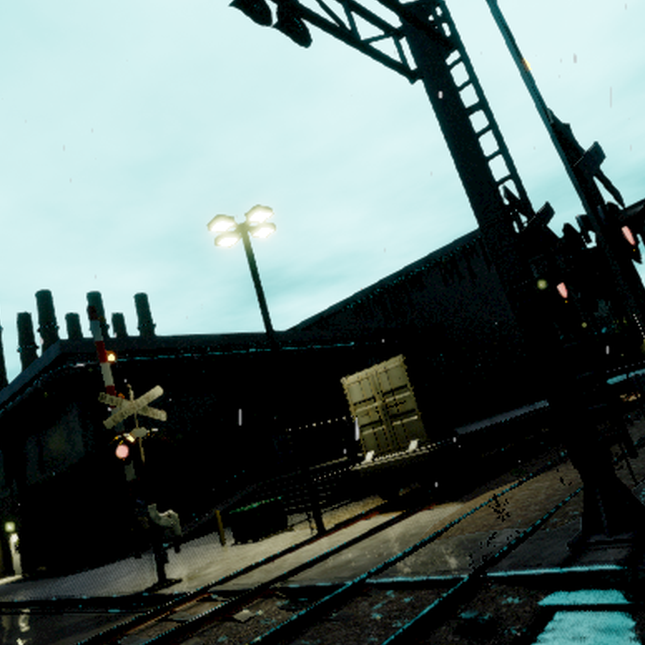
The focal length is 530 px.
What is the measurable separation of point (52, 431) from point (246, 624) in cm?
2503

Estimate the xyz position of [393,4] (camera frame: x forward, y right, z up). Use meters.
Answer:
(7.48, 1.00, 4.57)

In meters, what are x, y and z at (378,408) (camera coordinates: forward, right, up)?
(16.36, 1.67, -2.58)

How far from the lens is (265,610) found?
926 centimetres

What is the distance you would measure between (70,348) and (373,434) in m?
17.1

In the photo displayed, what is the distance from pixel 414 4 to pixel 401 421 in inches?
430

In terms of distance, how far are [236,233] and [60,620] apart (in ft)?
40.3

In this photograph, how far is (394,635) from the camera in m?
5.71

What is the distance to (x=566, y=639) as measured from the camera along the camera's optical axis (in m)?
5.43

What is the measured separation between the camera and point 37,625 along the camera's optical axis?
1470 centimetres

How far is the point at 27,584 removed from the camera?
25195 mm

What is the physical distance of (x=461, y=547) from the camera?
906cm

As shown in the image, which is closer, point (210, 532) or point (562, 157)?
point (562, 157)

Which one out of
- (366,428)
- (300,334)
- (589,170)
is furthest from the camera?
(300,334)

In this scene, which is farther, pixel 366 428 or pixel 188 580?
pixel 366 428

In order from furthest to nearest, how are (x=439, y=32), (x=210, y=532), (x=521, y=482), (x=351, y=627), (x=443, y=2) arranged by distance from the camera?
(x=210, y=532)
(x=521, y=482)
(x=443, y=2)
(x=439, y=32)
(x=351, y=627)

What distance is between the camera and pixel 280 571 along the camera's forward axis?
1139 centimetres

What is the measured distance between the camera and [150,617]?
10.3 meters

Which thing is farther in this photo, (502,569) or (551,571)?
(502,569)

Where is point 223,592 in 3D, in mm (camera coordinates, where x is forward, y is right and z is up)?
(10951, -2024, -5462)

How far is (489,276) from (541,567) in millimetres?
38487

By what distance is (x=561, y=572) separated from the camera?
21.3ft

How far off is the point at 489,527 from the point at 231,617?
4784 mm
